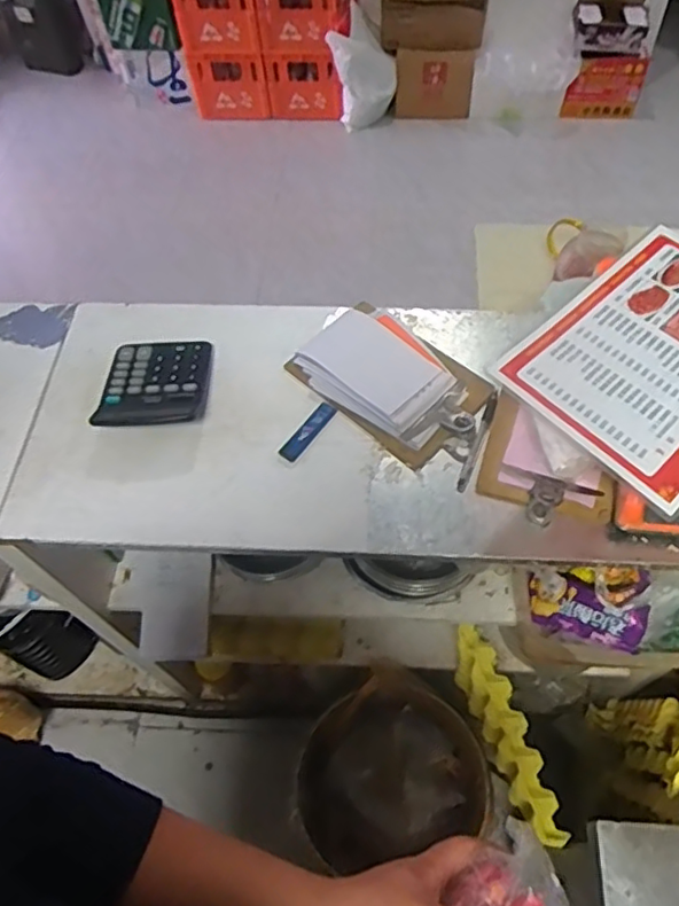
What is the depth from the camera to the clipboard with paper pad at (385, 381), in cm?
78.6
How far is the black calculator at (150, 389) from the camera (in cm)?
78.6
